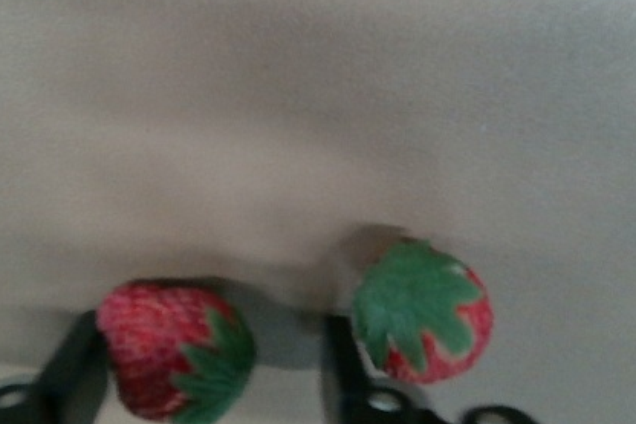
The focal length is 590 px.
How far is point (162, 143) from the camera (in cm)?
13.6
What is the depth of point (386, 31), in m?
0.130
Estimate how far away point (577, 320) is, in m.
0.158
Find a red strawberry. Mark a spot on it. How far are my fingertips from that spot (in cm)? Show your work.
Where the fingertips would meet: pixel (218, 345), depth ≈ 16.4 cm
Red strawberry: pixel (181, 345), depth ≈ 13.2 cm
Ahead = object depth − fingertip depth = 13.2 − 16.4 = -3.2 cm
Right of the fingertips ≈ -0.6 cm
Down from the fingertips ≈ -1.2 cm
Distance = √(ahead² + right² + down²) = √((-3.2)² + (-0.6)² + (-1.2)²) = 3.5 cm
